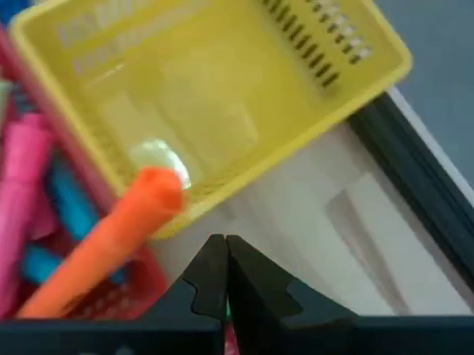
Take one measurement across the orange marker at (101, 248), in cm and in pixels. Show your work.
True size ≈ 1.6 cm
Edges: (87, 236), (120, 266)
Size in the image = sqrt((120 - 87)^2 + (266 - 236)^2) = 45 px
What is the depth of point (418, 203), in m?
0.206
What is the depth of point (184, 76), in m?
0.203
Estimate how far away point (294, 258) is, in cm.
20.0
